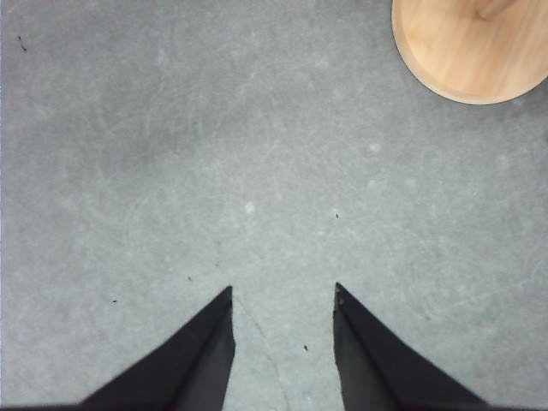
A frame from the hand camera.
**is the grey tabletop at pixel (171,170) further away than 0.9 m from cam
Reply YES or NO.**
NO.

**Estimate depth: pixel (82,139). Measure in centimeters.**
Close to 36.1 cm.

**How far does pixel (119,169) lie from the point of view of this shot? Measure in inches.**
Roughly 14.2 in.

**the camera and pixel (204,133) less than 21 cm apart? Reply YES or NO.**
NO.

